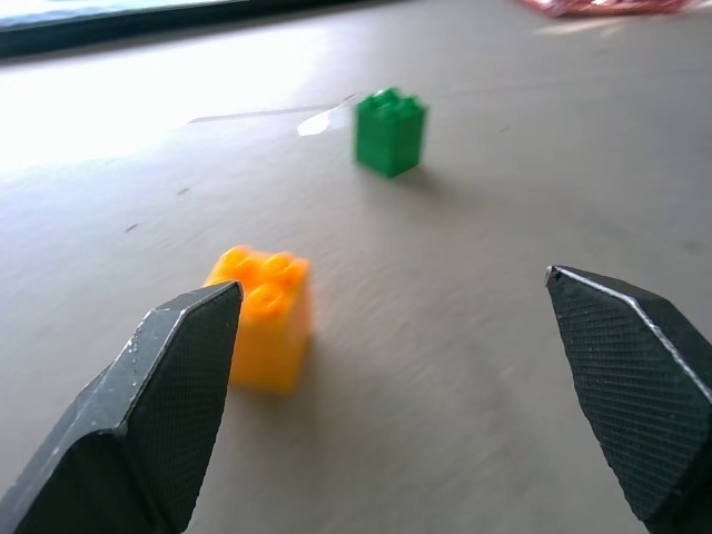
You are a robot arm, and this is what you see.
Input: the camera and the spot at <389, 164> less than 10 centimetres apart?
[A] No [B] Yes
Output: [A]
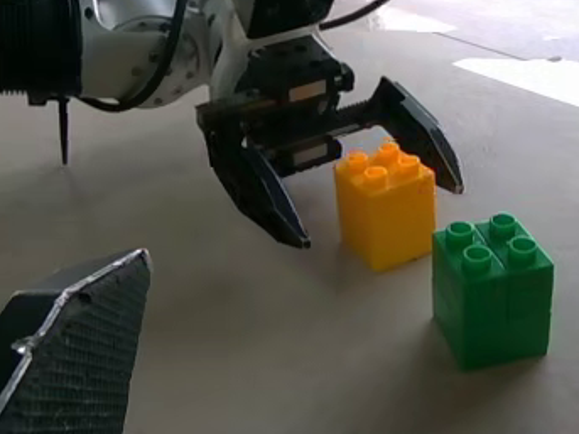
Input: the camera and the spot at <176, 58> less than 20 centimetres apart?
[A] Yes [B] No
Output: [B]
